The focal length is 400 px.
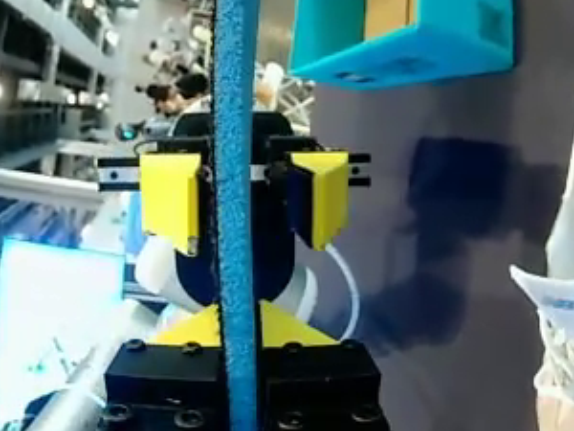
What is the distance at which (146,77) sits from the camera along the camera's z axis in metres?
6.922

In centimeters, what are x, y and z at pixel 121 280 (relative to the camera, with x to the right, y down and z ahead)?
(-77.5, 32.9, 179.3)

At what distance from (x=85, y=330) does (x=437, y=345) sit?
1711mm

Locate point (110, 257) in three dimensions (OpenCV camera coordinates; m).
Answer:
(-0.837, 0.222, 1.796)

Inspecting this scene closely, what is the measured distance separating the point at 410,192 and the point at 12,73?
7943 mm

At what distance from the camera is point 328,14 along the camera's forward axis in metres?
0.650

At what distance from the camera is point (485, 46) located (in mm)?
348

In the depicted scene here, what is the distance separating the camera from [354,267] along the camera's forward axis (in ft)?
2.263

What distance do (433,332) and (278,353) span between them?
452mm

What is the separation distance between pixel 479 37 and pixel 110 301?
1845mm

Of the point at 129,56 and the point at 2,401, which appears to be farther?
the point at 129,56

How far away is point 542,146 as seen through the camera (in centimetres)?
34.0

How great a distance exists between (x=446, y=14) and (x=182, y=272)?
0.321 meters

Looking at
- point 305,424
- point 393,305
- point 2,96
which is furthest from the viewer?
point 2,96

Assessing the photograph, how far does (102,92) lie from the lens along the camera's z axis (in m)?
7.176

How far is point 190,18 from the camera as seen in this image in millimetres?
6621

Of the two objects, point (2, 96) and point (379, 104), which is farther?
point (2, 96)

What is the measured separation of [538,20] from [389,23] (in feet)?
1.028

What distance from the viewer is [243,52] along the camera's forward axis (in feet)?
0.201

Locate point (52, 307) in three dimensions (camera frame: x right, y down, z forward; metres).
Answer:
(-1.089, 0.476, 1.654)

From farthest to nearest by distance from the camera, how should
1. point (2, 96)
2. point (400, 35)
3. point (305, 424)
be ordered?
point (2, 96) → point (400, 35) → point (305, 424)

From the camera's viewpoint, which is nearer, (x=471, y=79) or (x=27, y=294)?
(x=471, y=79)

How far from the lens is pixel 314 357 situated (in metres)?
0.085
